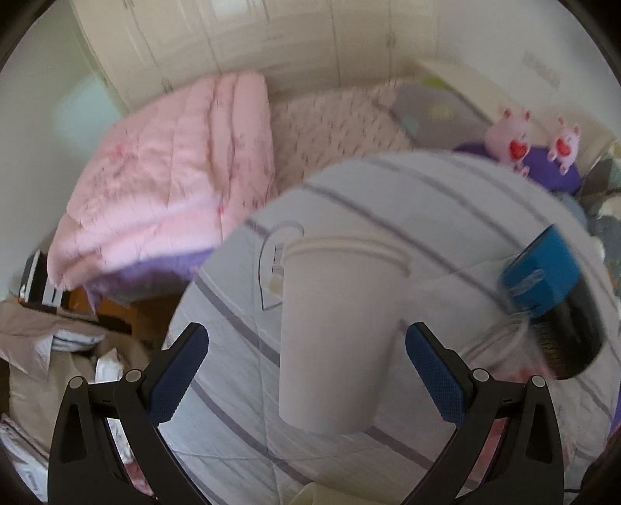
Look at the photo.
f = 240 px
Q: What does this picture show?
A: A gripper's two dark jaws are open around a white cup over striped fabric in a bedroom-like space.
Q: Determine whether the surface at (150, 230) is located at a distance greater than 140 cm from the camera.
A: no
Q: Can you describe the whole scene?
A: A white cup sits between the open jaws of a black gripper, above pale fabric with grey stripes. A blue and black object and a clear container are to the right. Behind them are a folded pink quilt, two small pink figures with red hearts and pale cabinet doors.
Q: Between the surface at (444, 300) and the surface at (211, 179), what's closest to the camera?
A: surface at (444, 300)
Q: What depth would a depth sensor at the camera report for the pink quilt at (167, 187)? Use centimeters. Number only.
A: 54.7
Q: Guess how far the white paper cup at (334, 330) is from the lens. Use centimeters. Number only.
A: 10.4
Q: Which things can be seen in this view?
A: White cup, gripper jaws, striped fabric, pink quilt, pink figures, blue and black object
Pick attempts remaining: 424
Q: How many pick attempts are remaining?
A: 424 pick attempts
